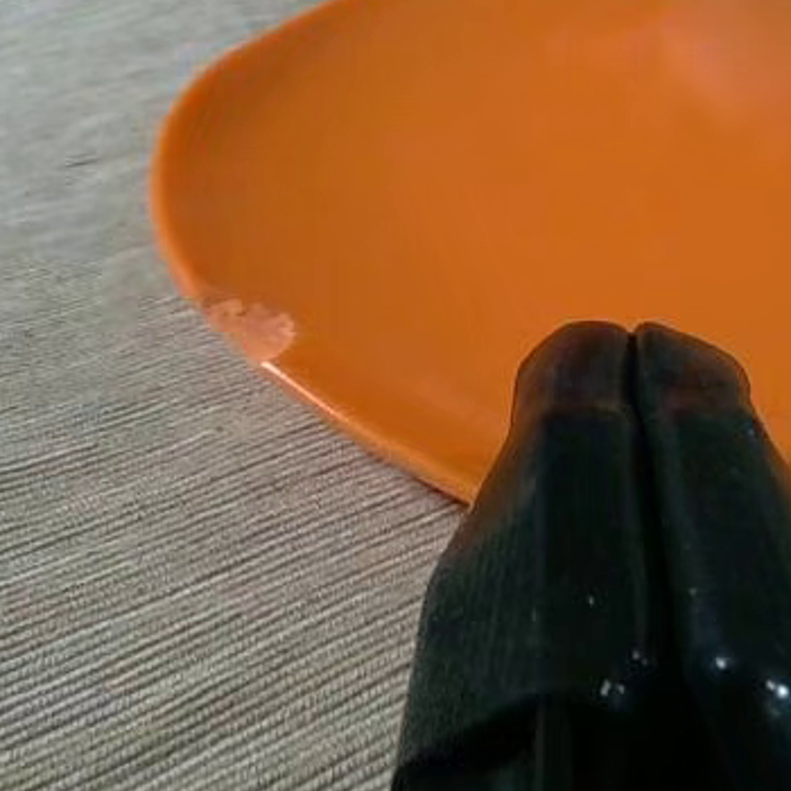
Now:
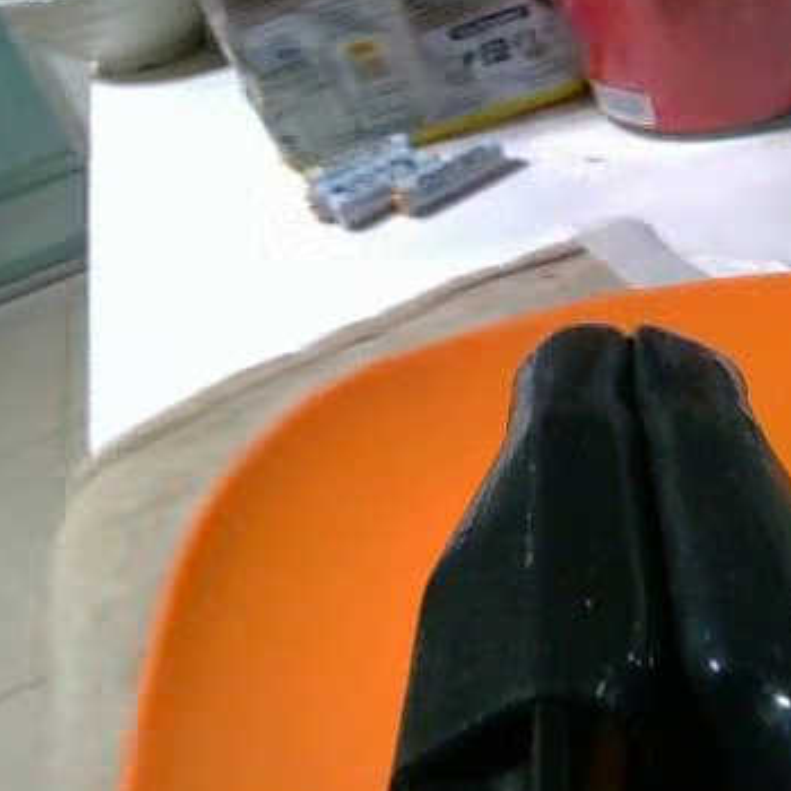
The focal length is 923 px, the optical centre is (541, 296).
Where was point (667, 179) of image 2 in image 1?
out of view
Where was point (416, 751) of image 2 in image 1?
on the gripper
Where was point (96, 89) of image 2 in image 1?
out of view
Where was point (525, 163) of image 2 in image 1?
out of view
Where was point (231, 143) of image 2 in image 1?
out of view
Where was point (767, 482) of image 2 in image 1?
on the gripper
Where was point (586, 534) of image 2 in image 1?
on the gripper
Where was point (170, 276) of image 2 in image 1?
out of view
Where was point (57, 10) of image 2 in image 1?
out of view
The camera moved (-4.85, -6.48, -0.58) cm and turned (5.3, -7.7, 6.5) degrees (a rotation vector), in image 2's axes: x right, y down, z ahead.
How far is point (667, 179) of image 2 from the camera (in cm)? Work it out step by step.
Match in image 1: out of view, so can't triangulate
Depth by eye: about 33.2 cm
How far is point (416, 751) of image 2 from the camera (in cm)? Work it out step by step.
Match in image 1: it moves with the camera, so can't triangulate
Depth by eye: about 5.9 cm
